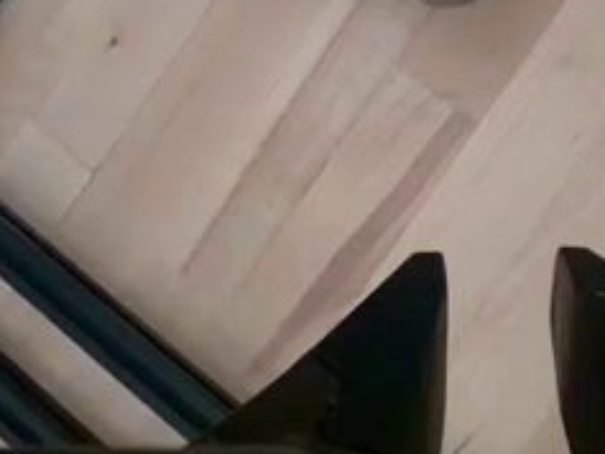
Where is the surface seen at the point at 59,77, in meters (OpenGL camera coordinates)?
(-0.117, 0.074, -0.418)

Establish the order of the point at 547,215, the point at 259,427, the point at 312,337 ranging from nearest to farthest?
the point at 259,427 < the point at 547,215 < the point at 312,337

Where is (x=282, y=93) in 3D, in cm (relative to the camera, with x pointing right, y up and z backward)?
(-0.9, 6.2, -38.2)

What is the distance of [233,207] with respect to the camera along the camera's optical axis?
1.269 feet

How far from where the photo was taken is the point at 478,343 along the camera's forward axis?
348mm

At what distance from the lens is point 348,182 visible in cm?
37.0

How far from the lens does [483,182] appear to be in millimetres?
351

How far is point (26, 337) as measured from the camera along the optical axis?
0.410m

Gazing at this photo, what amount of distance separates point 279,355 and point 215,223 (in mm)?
67

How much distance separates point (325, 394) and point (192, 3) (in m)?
0.354

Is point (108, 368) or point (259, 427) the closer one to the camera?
point (259, 427)

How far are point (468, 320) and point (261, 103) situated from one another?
136mm

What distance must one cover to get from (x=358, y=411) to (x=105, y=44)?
0.373 meters

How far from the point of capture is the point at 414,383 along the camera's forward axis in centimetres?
7.3

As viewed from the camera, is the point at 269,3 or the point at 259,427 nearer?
the point at 259,427

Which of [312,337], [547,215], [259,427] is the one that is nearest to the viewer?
[259,427]

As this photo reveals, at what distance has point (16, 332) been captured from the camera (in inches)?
16.24

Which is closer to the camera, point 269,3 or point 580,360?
point 580,360

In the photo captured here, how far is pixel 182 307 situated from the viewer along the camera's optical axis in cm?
39.2

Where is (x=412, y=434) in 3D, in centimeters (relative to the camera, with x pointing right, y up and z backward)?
(0.9, -1.7, -7.1)

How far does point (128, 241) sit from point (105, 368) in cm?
5.9

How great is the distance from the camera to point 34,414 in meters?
0.391

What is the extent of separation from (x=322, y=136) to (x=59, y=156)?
0.132 m
